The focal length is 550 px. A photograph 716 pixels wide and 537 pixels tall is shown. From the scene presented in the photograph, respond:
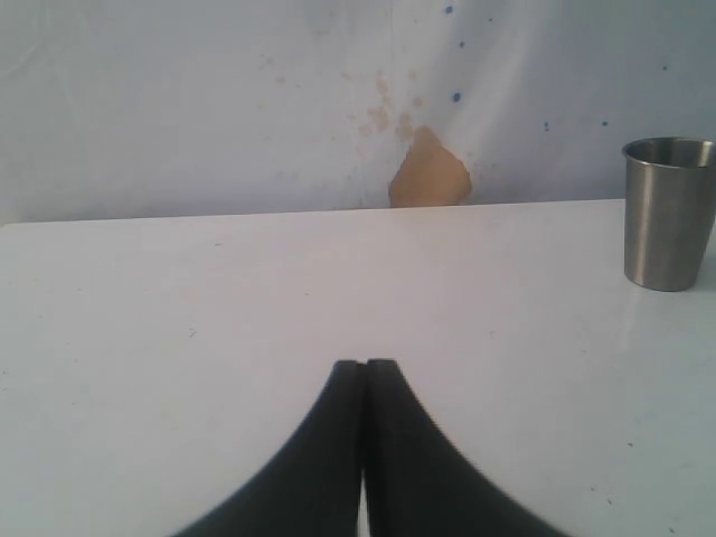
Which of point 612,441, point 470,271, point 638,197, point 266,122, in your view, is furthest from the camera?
point 266,122

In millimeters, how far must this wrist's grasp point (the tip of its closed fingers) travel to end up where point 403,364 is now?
314

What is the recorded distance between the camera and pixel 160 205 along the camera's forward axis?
79.1 cm

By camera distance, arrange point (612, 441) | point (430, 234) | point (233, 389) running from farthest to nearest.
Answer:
point (430, 234)
point (233, 389)
point (612, 441)

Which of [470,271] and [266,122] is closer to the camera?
[470,271]

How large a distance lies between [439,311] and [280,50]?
0.399 metres

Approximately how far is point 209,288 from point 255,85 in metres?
0.291

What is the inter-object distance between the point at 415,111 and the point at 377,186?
0.113 meters

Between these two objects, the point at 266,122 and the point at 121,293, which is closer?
the point at 121,293

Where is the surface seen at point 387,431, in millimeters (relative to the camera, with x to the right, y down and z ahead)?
(5, 29, 86)

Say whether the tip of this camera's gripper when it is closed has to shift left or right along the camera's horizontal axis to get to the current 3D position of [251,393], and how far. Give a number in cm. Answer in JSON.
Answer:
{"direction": "left", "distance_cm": 7.9}

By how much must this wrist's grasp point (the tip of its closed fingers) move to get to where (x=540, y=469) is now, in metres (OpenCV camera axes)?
(0.107, 0.101, 0.208)

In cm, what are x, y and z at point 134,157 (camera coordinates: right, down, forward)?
(-30.5, -11.9, 76.2)

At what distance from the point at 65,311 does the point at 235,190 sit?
29.8cm

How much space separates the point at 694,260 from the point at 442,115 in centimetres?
34.8

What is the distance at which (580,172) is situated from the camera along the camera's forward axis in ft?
2.413

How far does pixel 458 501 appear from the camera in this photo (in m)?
0.067

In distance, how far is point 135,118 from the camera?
73.7cm

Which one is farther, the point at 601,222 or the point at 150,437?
the point at 601,222

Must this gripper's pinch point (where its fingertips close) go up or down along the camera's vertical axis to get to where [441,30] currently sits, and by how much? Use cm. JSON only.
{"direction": "up", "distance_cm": 29.1}

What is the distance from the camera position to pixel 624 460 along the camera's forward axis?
0.329 meters

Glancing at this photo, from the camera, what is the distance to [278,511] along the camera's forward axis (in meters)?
0.064

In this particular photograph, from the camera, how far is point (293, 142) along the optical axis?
2.431 ft

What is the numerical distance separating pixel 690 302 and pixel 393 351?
0.861ft

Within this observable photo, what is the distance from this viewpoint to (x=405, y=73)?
27.38 inches

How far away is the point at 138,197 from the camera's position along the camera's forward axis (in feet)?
2.585

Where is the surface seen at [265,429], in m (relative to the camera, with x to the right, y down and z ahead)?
(-0.061, 0.124, 0.371)
